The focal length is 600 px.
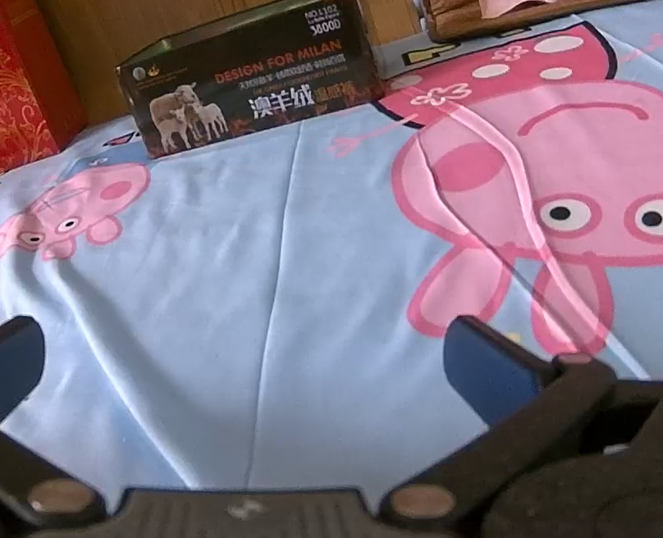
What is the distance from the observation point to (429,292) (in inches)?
9.59

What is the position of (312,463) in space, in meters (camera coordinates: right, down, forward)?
(-0.005, 0.064, 0.194)

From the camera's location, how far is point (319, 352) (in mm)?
235

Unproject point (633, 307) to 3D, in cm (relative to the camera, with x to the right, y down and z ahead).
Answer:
(11.0, 1.7, 20.3)

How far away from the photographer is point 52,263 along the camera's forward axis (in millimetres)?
344

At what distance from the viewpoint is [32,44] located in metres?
0.57

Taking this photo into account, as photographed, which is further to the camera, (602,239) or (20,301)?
(20,301)

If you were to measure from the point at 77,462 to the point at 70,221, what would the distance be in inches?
9.24

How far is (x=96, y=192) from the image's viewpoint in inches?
17.37

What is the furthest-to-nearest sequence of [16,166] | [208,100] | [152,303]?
[16,166]
[208,100]
[152,303]

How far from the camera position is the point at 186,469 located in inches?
7.89

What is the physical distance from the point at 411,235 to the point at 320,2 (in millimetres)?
206

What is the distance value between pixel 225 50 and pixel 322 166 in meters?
0.13

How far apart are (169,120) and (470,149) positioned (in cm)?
24.2

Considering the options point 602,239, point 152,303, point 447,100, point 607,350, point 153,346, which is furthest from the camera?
point 447,100

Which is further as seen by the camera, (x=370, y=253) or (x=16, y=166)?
(x=16, y=166)

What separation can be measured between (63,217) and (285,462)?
0.990 feet

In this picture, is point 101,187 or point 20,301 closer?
point 20,301

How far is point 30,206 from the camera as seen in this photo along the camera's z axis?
45.7 centimetres

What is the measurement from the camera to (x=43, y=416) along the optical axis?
0.24 metres

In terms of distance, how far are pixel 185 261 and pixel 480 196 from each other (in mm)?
153

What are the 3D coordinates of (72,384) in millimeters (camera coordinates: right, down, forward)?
(-114, 55, 254)

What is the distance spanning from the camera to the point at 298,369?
230 mm
